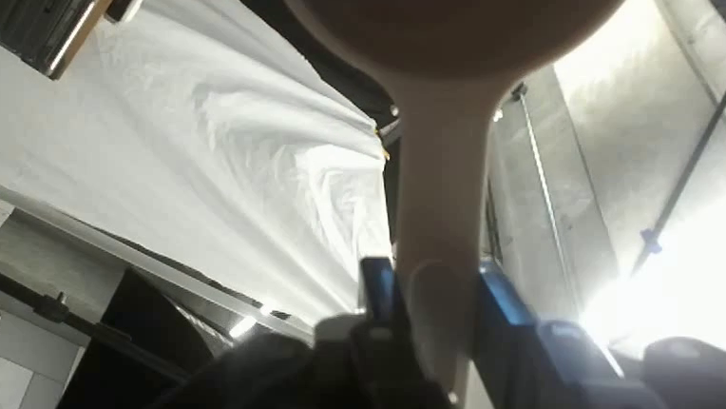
Question: Let me know the depth of pixel (295,279). Answer in metres. Roughly is fine. Reply in plain English.
Answer: Somewhere near 2.1 m.

Question: closer one? pixel (690,81) / pixel (129,297)
Reply in plain English.
Answer: Pixel (129,297) sits closer.

Question: I'm trying to figure out how much farther back pixel (229,100) is than pixel (694,381). Any idea in metres? Roughly is fine. Reply in plain English.
Answer: 2.1 m more distance.

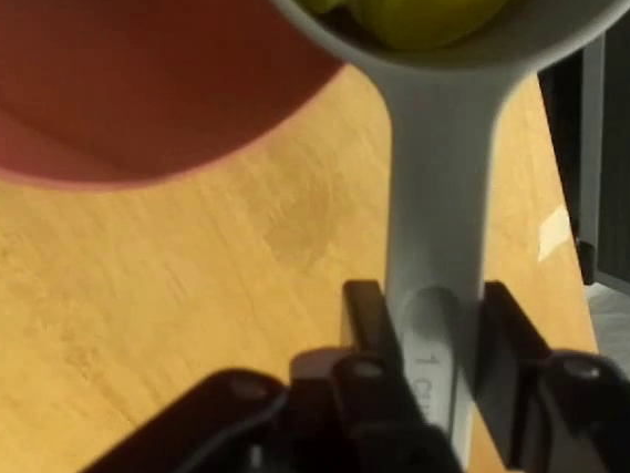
Question: Let me know the depth of the pink bowl at (83,68). Answer in metres. Roughly is fine. Reply in plain English.
Answer: Somewhere near 0.2 m.

Question: closer one? pixel (153,192) / pixel (429,105)
Reply in plain English.
Answer: Pixel (429,105) sits closer.

Question: I'm trying to figure out how much farther back pixel (602,170) is than pixel (515,327). Any idea in metres? Roughly is fine. Reply in plain English.
Answer: 1.3 m more distance.

